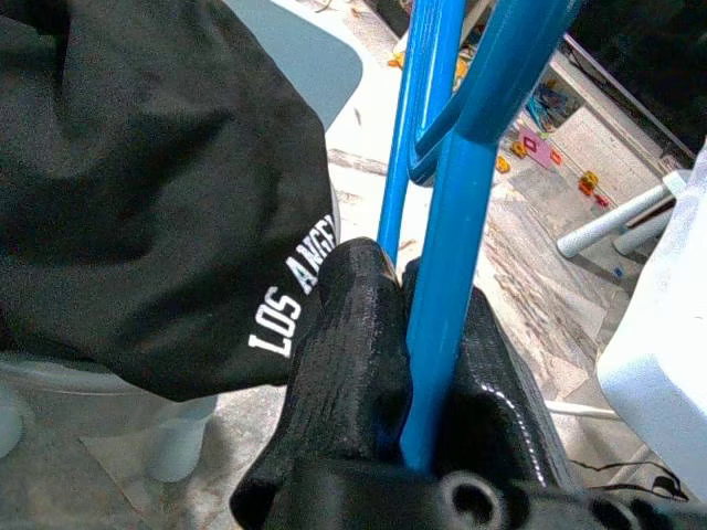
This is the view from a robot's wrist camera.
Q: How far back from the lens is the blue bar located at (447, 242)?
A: 6.2 centimeters.
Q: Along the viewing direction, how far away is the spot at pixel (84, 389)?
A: 21.1 centimeters.
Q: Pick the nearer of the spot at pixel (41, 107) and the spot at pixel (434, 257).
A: The spot at pixel (434, 257).
